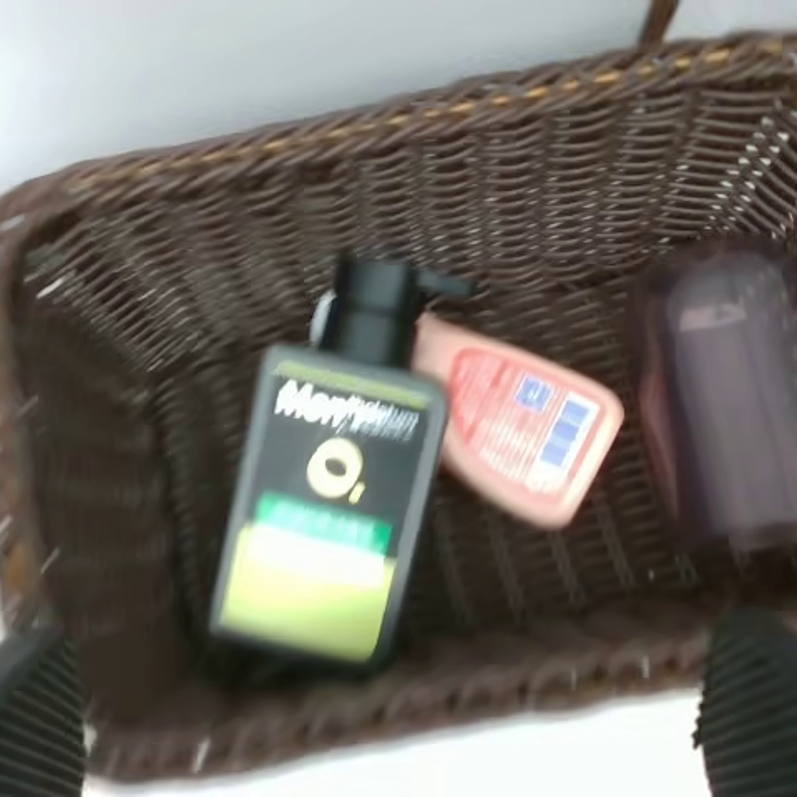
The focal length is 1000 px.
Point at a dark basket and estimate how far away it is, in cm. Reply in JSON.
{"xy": [136, 278], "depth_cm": 35.9}
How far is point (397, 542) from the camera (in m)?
0.31
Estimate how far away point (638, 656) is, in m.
0.28
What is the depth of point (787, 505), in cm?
29.8
